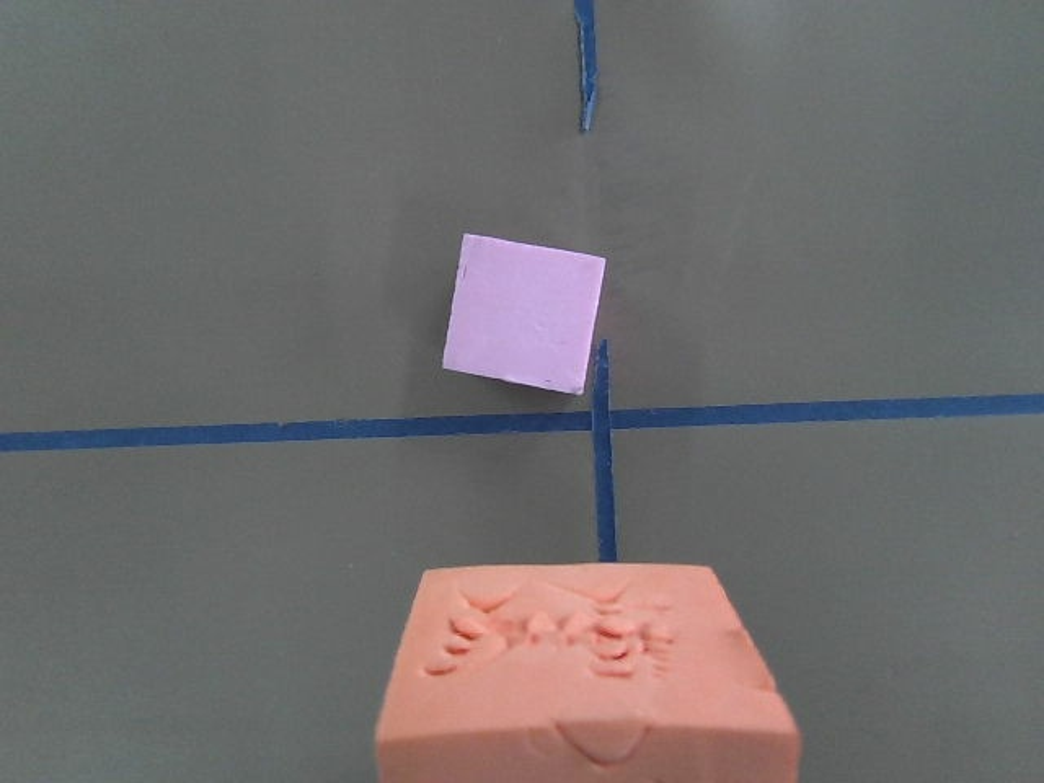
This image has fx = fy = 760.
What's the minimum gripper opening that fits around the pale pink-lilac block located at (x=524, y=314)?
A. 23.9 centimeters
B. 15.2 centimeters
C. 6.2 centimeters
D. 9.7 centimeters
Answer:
C.
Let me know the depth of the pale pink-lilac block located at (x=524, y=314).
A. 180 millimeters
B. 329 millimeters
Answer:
B.
